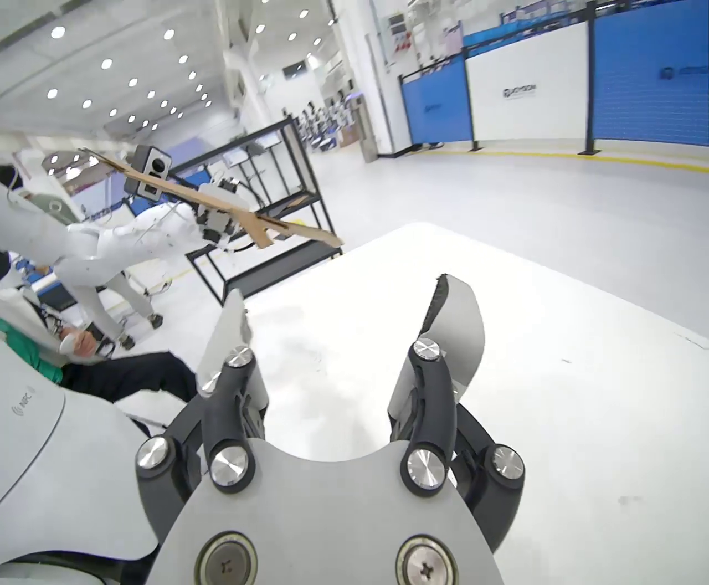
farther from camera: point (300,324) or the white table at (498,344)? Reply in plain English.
Point (300,324) is further.
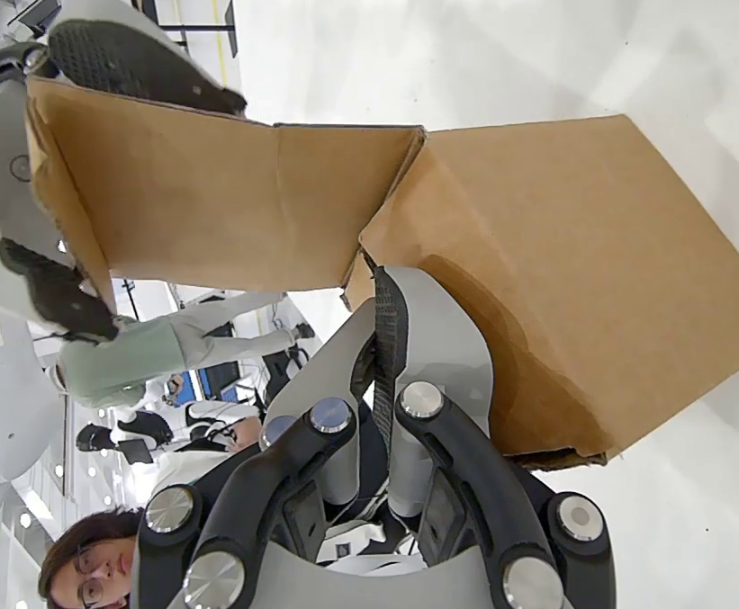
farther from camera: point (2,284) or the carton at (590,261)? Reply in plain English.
Point (2,284) is further.
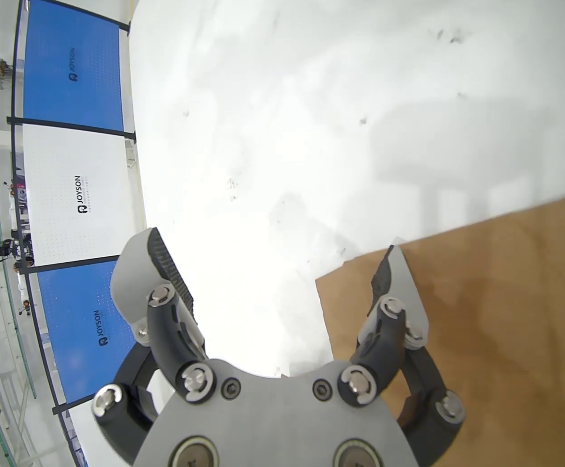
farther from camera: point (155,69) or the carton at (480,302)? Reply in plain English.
Point (155,69) is further.
